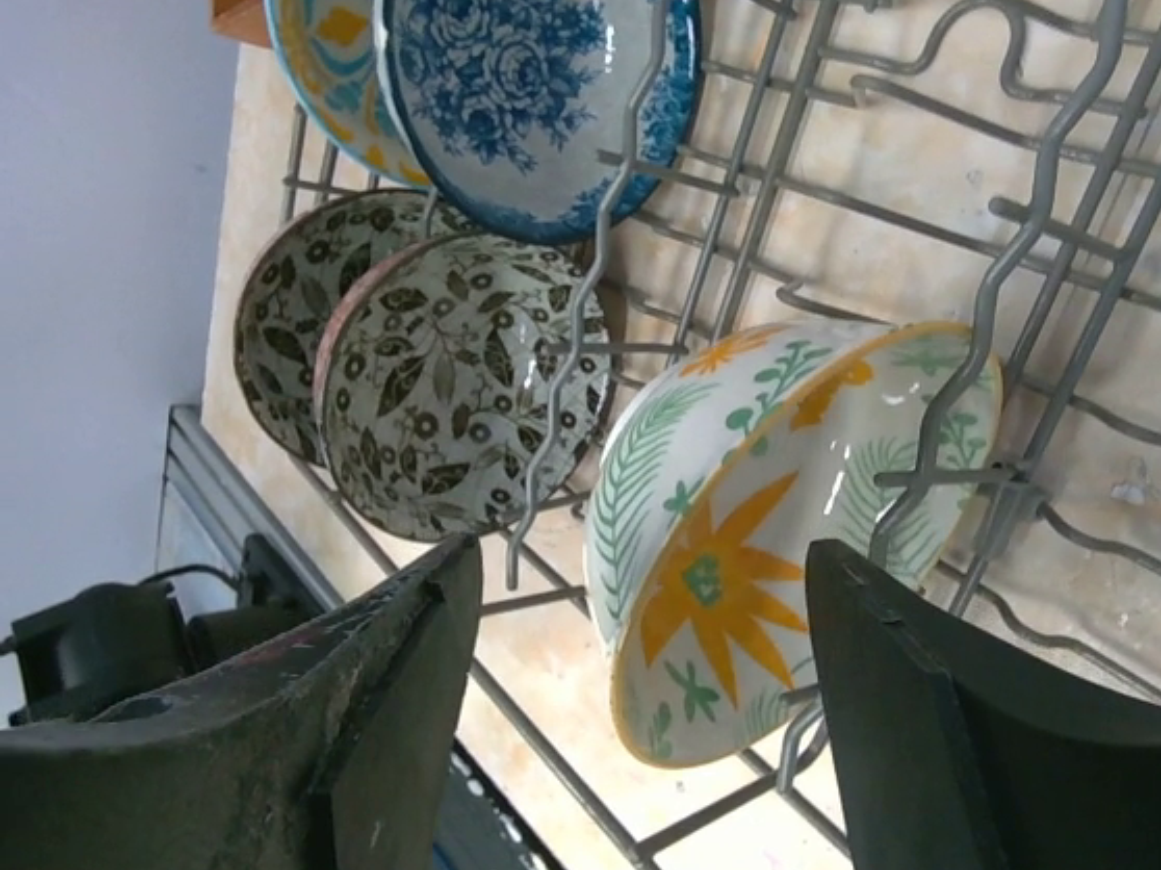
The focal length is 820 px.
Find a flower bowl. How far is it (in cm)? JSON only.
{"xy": [737, 504], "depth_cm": 22.0}
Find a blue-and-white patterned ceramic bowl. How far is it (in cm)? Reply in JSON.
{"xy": [510, 34], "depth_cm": 28.6}
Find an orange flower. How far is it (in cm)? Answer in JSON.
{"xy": [710, 577], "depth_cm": 22.3}
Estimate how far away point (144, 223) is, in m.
0.647
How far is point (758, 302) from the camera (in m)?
0.283
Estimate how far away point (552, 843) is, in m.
0.377
